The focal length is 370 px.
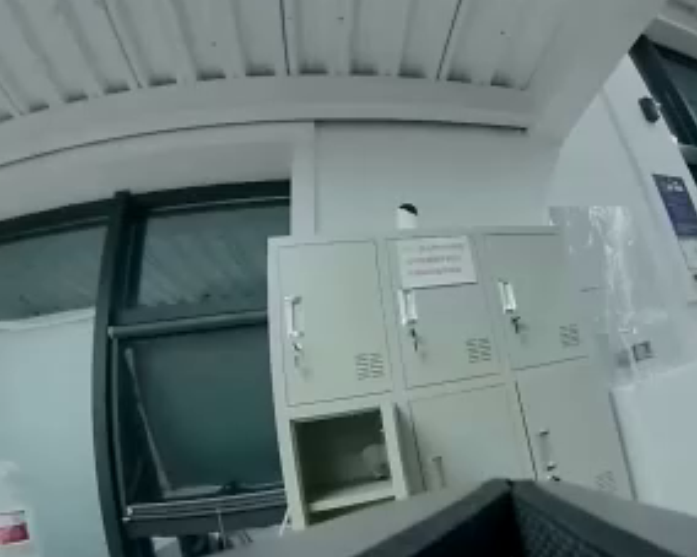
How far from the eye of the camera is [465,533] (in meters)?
0.08

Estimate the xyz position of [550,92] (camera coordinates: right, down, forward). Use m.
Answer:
(0.923, -0.959, 1.543)

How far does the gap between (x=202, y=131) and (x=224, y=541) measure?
70.03 inches

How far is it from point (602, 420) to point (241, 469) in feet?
5.01

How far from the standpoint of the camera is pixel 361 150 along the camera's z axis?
5.765 feet

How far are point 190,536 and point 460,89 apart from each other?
2540 millimetres

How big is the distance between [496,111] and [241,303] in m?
1.53

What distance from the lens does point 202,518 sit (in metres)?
1.43

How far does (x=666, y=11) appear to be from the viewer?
2598mm

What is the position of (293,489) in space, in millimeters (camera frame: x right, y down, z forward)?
(-155, 484, 835)

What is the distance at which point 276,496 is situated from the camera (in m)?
1.44

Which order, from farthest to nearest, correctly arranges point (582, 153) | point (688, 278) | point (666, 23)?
point (666, 23)
point (582, 153)
point (688, 278)

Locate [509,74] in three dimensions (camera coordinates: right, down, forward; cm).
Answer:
(76.4, -110.2, 170.4)

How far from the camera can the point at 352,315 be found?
0.99 meters

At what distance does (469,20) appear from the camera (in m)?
1.45

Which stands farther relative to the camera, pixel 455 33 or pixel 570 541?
pixel 455 33

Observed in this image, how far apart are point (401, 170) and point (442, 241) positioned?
757mm

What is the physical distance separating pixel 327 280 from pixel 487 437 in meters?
0.59

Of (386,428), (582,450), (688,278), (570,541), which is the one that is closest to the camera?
(570,541)

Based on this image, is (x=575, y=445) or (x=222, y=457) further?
(x=222, y=457)

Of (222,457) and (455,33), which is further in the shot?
(222,457)

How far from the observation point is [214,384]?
175.7cm

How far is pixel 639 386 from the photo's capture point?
2.667 feet
